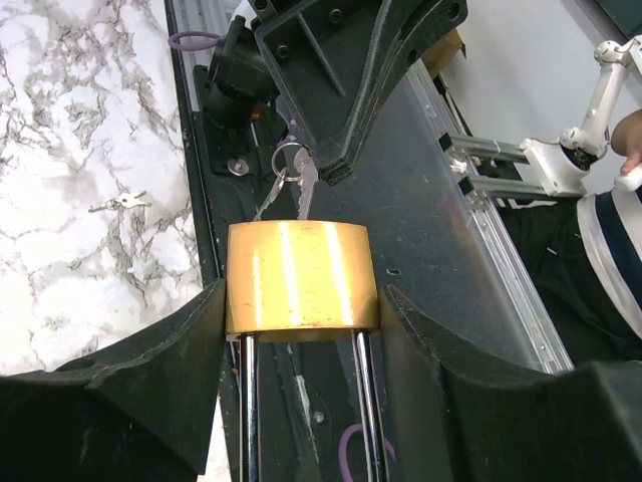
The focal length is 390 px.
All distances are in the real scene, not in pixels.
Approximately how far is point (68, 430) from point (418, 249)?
0.617 metres

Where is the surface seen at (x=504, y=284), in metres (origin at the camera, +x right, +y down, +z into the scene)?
(0.326, 0.070, 0.706)

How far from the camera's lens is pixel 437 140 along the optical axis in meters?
0.823

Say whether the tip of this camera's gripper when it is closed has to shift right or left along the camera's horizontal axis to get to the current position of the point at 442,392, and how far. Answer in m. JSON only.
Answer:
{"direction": "right", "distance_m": 0.027}

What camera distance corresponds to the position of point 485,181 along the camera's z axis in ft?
2.605

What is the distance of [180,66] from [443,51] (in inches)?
86.63

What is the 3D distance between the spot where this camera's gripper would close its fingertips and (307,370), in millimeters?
329

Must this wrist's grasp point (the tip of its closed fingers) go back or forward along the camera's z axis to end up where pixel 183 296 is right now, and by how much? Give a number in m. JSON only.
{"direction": "forward", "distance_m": 0.278}

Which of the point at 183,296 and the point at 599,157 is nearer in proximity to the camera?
the point at 183,296

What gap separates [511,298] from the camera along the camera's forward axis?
0.697 meters

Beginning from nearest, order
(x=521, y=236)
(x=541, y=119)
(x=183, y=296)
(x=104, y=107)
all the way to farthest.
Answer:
1. (x=183, y=296)
2. (x=104, y=107)
3. (x=521, y=236)
4. (x=541, y=119)

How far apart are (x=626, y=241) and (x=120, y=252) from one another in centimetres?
83.7

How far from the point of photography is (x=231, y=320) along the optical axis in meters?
0.137

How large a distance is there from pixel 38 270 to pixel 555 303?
0.859 m

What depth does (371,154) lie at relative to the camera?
70.0 centimetres

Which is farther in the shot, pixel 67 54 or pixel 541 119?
pixel 541 119

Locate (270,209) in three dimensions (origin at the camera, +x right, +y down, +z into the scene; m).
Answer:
(-0.073, -0.050, 0.536)

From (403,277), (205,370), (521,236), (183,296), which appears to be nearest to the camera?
(205,370)

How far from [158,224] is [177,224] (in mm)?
20

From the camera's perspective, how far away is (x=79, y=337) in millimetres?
364

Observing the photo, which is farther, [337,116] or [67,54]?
[67,54]

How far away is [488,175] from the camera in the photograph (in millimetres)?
853

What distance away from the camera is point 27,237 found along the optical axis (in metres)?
0.382

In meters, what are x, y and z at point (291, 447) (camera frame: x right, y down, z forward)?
(-0.034, 0.210, 0.407)

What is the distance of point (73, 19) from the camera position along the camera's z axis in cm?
53.2

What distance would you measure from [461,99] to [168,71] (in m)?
2.385

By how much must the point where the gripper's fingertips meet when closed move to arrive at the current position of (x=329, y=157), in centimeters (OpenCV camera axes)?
(0.9, -5.6, 1.4)
